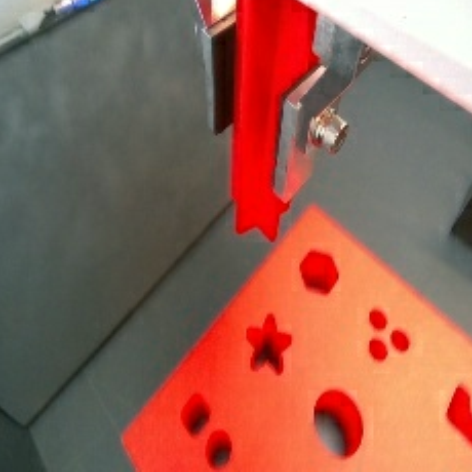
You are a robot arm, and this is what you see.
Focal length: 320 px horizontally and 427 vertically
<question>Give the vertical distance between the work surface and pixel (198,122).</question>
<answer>It's 6.8 centimeters up.</answer>
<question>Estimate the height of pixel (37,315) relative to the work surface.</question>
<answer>It's 4.7 centimeters up.</answer>
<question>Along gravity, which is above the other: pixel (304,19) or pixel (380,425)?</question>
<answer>Pixel (304,19) is higher.</answer>
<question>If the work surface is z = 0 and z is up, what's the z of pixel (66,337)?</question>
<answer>It's 2.5 centimeters up.</answer>
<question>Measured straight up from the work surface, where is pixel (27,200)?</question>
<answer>It's 9.8 centimeters up.</answer>
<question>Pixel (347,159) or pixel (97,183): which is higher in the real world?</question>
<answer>It's pixel (97,183).</answer>
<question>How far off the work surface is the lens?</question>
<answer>It's 30.9 centimeters up.</answer>
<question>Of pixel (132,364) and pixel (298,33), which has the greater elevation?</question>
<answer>It's pixel (298,33).</answer>
